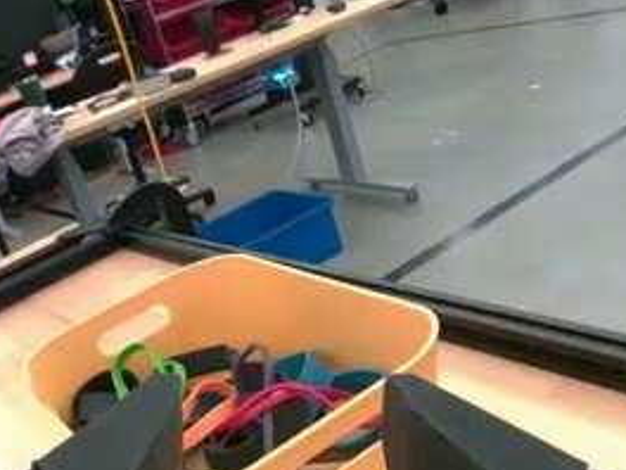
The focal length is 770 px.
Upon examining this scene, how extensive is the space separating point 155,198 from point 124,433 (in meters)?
0.747

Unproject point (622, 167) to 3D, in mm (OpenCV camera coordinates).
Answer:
(1061, -231, 2870)

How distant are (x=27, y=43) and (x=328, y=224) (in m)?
2.271

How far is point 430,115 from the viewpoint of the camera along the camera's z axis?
4235 mm

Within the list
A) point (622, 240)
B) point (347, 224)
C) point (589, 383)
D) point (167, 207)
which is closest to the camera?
point (589, 383)

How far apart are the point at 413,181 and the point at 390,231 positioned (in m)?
0.454

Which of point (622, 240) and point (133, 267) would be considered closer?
point (133, 267)

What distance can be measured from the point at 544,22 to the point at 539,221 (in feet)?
10.597

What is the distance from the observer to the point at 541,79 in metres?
4.223

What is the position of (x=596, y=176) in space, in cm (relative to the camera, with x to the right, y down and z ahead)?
(96.7, -19.7, 284.8)

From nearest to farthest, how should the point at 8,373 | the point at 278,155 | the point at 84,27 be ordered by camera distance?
the point at 8,373 < the point at 84,27 < the point at 278,155

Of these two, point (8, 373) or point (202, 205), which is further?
point (202, 205)

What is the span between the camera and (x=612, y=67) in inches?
158.04

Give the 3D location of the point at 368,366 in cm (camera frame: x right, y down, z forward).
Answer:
(2.5, 6.2, 36.8)

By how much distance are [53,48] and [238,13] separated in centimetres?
100.1

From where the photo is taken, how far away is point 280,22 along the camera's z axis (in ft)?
10.918

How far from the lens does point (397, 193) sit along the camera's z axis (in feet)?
10.430

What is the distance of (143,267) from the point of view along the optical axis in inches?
28.41

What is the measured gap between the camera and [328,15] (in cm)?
306.6

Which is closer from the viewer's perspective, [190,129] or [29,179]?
[29,179]

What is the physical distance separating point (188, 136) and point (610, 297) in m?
3.318

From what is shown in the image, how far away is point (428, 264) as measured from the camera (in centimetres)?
257.3

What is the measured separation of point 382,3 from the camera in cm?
297.5
